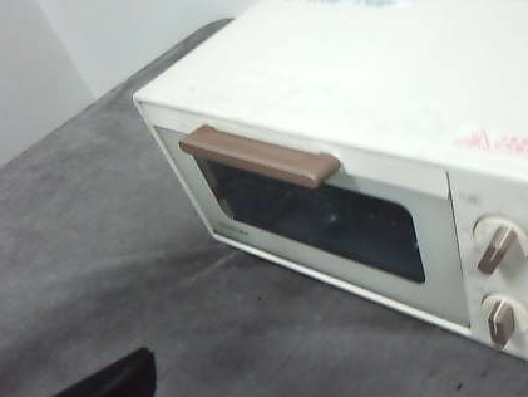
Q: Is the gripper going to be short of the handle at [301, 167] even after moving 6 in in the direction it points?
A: Yes.
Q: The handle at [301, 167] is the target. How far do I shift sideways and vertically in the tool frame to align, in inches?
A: The gripper should go 1.3 in to the left and 1.0 in down.
